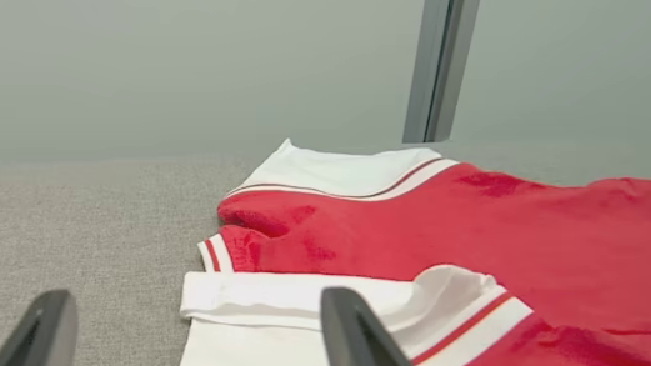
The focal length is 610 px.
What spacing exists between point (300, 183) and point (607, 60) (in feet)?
1.911

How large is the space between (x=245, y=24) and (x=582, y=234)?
0.470 metres

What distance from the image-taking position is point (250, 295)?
0.272 meters

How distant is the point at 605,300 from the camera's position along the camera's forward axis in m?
0.310

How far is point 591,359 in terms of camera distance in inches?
10.31

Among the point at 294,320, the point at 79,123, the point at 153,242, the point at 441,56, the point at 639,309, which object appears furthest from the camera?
the point at 441,56

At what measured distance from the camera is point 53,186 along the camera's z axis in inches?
16.34

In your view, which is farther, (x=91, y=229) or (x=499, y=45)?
(x=499, y=45)

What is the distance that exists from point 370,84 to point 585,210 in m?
0.432

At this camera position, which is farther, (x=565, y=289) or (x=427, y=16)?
(x=427, y=16)

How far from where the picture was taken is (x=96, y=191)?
1.338 feet

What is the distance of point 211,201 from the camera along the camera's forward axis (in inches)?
15.54

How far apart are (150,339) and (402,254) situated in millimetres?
142

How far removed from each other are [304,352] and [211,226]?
0.446 ft

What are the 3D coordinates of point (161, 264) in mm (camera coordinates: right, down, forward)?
(-88, 43, 320)

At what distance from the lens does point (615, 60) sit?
851 millimetres

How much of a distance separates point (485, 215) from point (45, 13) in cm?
53.2

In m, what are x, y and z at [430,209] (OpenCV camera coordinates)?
(0.060, 0.016, 0.372)

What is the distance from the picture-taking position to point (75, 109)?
713mm

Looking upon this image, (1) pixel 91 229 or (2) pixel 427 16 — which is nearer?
(1) pixel 91 229

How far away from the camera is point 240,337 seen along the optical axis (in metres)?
0.257

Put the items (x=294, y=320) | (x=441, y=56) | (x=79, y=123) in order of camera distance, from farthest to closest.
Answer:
(x=441, y=56)
(x=79, y=123)
(x=294, y=320)

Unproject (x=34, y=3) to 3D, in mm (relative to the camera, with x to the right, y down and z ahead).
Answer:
(-316, -199, 652)
